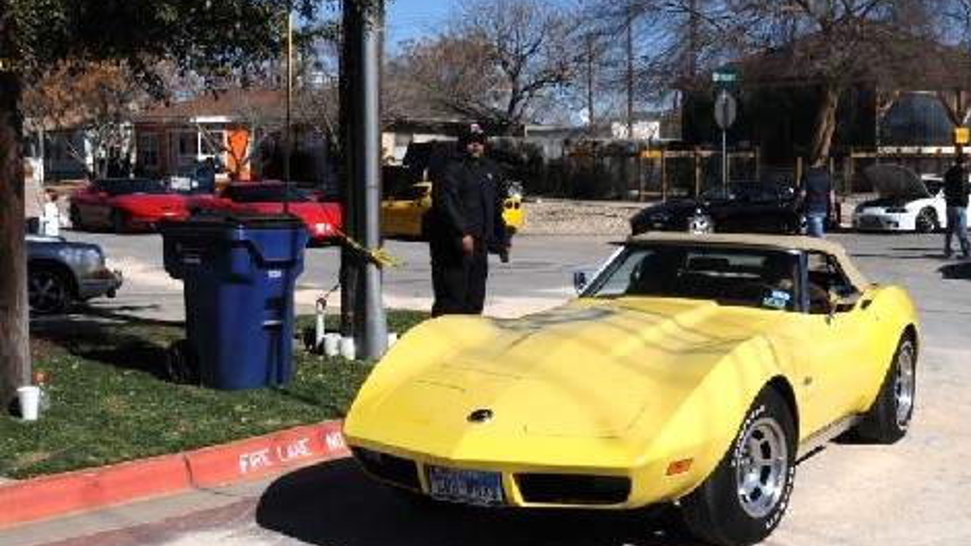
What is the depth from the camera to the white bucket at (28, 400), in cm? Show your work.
Edge pixels: (28, 384), (28, 421)
Physical span across the view: about 22.2 cm
Apparent span = 421 - 384 = 37 px
Focal length: about 1340 px
Distance from the camera = focal length * physical span / apparent span = 1340 * 22.2 / 37 = 804.0 cm
